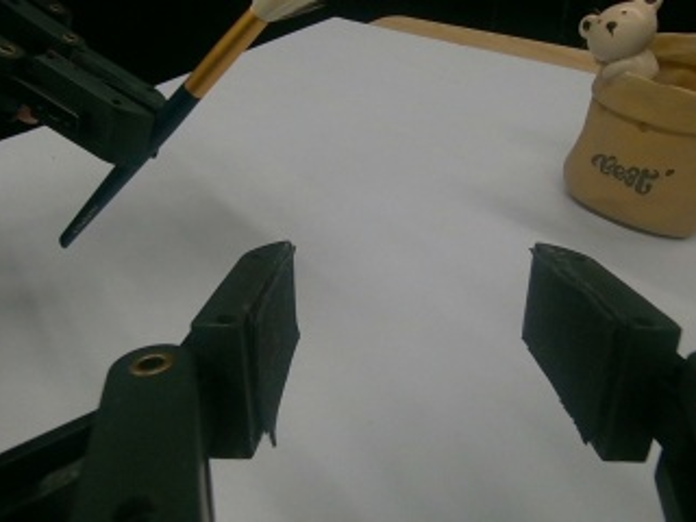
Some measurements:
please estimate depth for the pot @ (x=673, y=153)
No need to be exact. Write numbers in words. Twenty centimetres
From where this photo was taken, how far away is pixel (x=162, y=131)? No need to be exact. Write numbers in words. Seventeen centimetres
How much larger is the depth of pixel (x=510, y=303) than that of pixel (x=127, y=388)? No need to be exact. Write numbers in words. Sixteen centimetres
